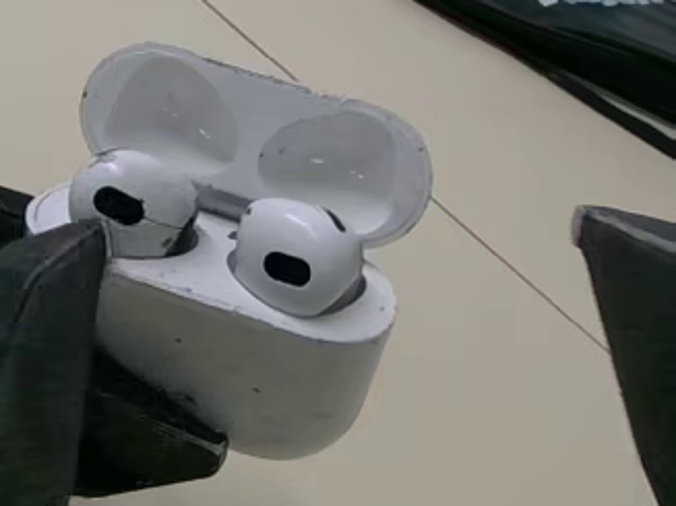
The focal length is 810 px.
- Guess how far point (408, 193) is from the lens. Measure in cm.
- 11.0 centimeters
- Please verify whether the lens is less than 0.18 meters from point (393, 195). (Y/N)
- Y
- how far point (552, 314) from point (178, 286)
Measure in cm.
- 25.3 centimeters
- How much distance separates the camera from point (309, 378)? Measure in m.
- 0.111 meters
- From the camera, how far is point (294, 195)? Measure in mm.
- 115 millimeters
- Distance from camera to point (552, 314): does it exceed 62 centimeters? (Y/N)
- N
